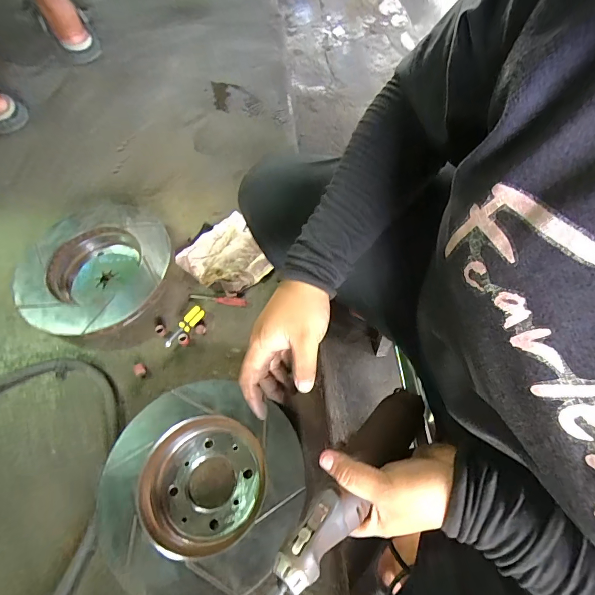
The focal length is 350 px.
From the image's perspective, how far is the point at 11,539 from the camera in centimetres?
46.8

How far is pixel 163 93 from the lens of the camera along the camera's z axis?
91.0 cm

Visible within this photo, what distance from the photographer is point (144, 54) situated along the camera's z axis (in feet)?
3.21

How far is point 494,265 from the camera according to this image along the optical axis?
7.05 inches

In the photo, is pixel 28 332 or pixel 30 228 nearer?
pixel 28 332

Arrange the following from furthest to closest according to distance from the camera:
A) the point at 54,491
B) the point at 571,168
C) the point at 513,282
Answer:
the point at 54,491 → the point at 513,282 → the point at 571,168

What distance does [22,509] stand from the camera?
486 mm

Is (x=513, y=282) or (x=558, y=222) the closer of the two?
(x=558, y=222)

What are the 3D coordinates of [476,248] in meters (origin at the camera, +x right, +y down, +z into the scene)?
(0.098, -0.027, 0.189)

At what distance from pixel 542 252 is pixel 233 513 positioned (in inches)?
18.49

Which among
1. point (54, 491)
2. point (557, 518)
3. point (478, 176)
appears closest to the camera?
point (478, 176)

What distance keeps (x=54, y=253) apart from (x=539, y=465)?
2.406 feet

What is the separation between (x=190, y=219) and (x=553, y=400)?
0.70 metres

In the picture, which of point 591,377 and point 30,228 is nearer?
point 591,377

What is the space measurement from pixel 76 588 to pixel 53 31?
1300 mm

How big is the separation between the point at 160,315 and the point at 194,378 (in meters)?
0.14

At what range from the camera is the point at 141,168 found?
2.590 ft

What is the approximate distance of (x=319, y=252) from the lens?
31.5 centimetres

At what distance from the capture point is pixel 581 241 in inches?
5.73

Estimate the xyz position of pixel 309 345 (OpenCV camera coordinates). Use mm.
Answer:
(11, 42, 303)

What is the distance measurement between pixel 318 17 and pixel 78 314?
1513 mm

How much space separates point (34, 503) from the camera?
1.604ft

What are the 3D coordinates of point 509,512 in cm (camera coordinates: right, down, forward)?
(14.4, 14.7, 22.8)
